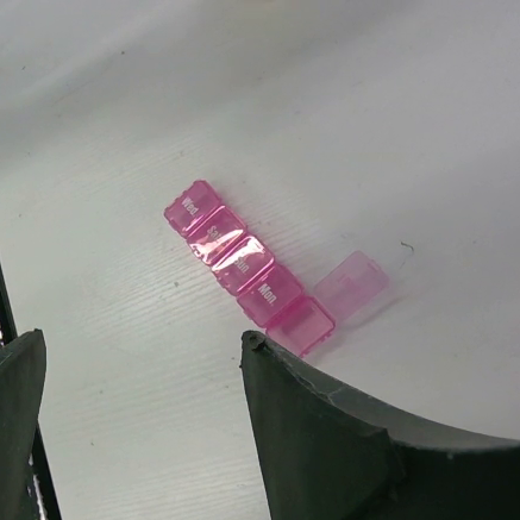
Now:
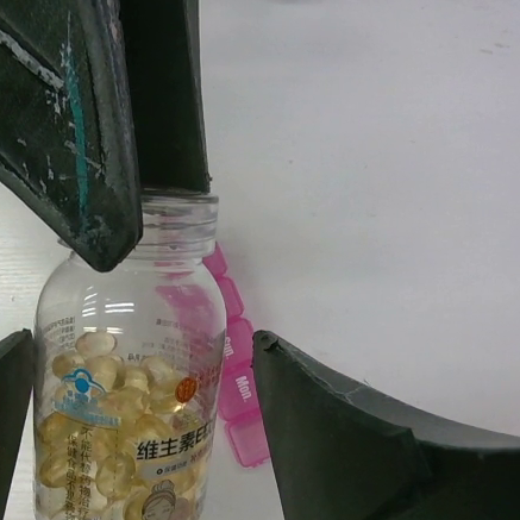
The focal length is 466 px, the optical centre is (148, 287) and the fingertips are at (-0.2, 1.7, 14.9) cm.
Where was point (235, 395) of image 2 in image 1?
[260, 303]
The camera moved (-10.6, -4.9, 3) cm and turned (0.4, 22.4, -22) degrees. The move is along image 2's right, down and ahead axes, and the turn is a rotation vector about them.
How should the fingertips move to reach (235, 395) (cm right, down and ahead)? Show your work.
Match in image 1: (260, 303)
Lens distortion: small
Without the rotation = (260, 303) rotated by (-0.4, -22.4, 22) degrees = (65, 312)
Parallax in x = 65 − 235 = -170 px
Pixels from centre = 65 − 148 = -83 px
Depth = (focal length × move right − pixels from centre × move ahead) ÷ parallax = (466 × (-10.6) − (-83) × 3) ÷ (-170) = (-4939.6 − (-249)) ÷ (-170) = -4690.6 ÷ (-170) = 27.6 cm
Right of the camera = (x − centre x) × depth ÷ focal length = (235 − 148) × 27.6 ÷ 466 = 5.2 cm
Down from the camera = (y − centre y) × depth ÷ focal length = (395 − 287) × 27.6 ÷ 466 = 6.4 cm
From the fingertips = (right, down, depth) − fingertips = (5.2, 6.4, 27.6) − (-0.2, 1.7, 14.9) = (5.4, 4.7, 12.7) cm
If I closed now, would that point be between the fingertips? no
